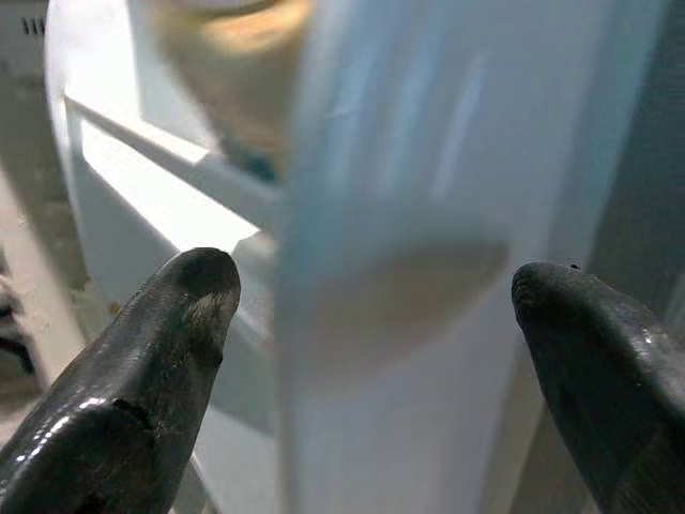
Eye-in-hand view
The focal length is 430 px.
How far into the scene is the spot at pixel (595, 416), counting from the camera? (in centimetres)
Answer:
6.9 centimetres.
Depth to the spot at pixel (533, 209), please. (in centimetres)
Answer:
10.9 centimetres.
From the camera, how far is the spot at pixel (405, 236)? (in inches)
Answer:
4.1 inches.
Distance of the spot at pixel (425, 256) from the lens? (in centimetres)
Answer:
10.6 centimetres.
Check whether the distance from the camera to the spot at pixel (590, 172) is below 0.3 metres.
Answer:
Yep.
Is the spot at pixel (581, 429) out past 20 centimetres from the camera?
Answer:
Nope.
